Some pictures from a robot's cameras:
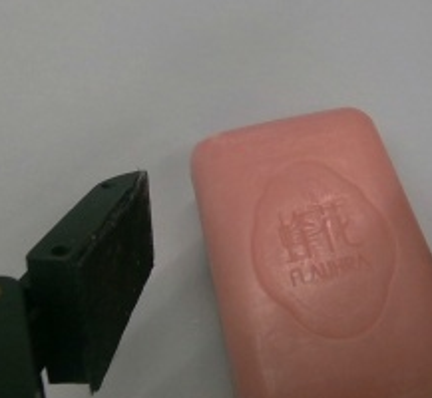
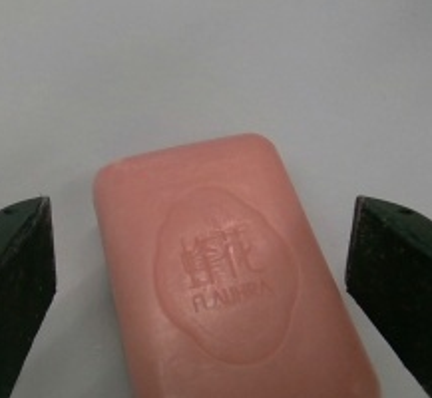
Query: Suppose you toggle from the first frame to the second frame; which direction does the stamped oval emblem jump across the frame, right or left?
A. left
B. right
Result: A
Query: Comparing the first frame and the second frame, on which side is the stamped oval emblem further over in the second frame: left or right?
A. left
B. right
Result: A
